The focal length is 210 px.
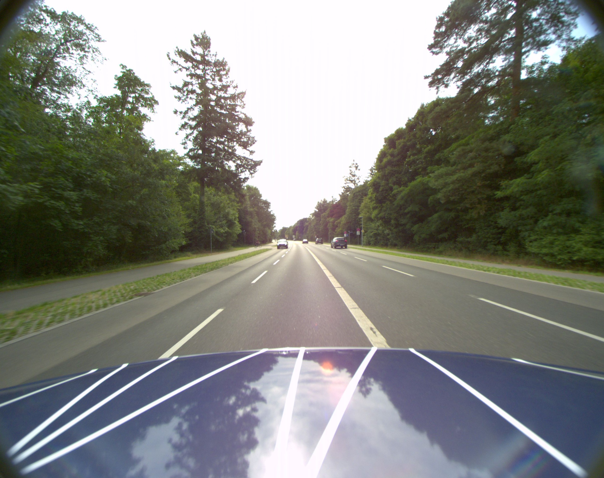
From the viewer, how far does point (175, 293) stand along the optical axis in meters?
7.26

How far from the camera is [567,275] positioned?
29.1 ft

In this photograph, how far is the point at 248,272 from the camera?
1138 cm

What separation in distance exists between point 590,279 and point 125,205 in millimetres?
23237

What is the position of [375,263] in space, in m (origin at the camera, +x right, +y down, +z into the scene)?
(4.33, 1.36, 12.79)

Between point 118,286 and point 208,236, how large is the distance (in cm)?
2126

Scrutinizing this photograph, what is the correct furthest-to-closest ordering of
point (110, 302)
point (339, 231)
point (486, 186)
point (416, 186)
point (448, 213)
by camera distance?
point (339, 231) > point (416, 186) > point (448, 213) > point (486, 186) > point (110, 302)

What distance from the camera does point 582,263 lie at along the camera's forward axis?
33.5 feet

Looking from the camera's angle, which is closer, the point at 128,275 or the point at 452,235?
the point at 128,275

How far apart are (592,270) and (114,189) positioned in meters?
24.6

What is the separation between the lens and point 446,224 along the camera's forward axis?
19745 mm

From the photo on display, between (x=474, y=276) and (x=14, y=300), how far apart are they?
15.7m

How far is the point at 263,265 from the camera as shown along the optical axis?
1450 centimetres

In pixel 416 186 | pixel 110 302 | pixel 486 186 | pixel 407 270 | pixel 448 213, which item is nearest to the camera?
pixel 110 302

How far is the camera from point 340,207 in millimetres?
69843

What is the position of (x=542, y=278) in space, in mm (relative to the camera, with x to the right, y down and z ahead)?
(8995, 1382, 7969)

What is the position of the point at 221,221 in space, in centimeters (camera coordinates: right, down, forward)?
(-1292, -315, 3375)

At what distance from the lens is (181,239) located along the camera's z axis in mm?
21714

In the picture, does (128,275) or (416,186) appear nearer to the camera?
(128,275)

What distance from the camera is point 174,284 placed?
881 centimetres

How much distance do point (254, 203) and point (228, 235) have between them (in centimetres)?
3634

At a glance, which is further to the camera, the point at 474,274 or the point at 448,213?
the point at 448,213

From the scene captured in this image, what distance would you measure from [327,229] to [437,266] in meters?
68.9
